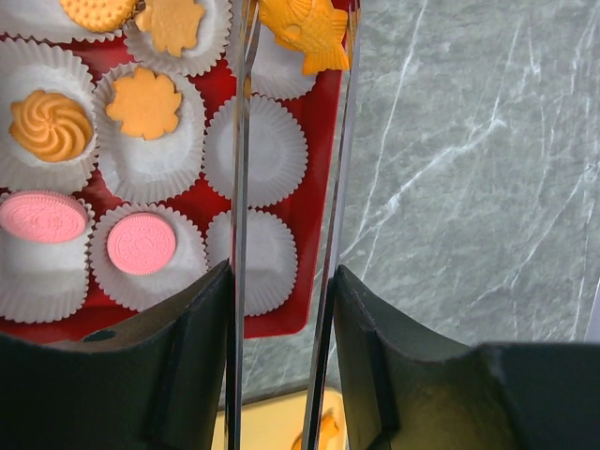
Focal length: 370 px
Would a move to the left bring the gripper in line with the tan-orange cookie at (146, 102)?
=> Yes.
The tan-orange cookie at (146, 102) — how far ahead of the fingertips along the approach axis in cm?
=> 12.0 cm along the approach axis.
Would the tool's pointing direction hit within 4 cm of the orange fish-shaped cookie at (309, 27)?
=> No.
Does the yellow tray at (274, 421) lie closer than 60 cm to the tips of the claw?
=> Yes.
